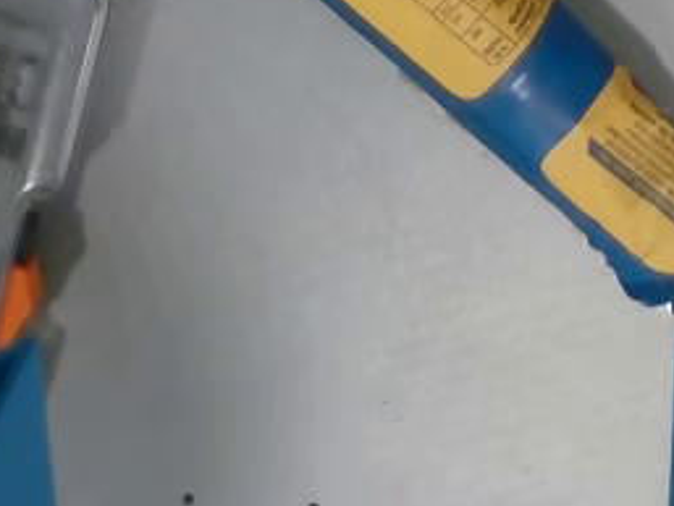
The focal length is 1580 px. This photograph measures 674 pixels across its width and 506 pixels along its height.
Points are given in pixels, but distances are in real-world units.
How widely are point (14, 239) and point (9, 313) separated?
20 mm

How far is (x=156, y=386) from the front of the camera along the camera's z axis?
440mm

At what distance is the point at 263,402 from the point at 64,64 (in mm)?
111

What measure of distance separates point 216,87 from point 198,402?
90 mm

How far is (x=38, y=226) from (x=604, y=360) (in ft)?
0.514

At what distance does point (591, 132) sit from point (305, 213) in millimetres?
82

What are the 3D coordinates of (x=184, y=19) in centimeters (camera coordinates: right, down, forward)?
(-3.8, -5.8, 40.4)

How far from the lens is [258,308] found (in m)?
0.431

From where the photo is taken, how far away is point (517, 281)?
0.426 meters

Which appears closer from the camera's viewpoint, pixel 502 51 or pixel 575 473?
pixel 502 51

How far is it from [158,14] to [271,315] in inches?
3.38

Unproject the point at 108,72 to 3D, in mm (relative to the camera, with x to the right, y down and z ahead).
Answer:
(-58, -46, 409)

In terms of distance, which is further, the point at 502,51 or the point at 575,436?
the point at 575,436

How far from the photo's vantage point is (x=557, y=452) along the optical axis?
0.444 m

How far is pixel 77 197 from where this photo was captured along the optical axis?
0.421 m

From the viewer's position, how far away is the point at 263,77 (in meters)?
0.408

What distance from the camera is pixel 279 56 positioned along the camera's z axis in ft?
1.333

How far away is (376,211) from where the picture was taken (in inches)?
16.53

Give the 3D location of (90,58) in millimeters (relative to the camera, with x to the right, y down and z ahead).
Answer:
(-60, -47, 391)

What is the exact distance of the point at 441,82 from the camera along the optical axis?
0.384 meters
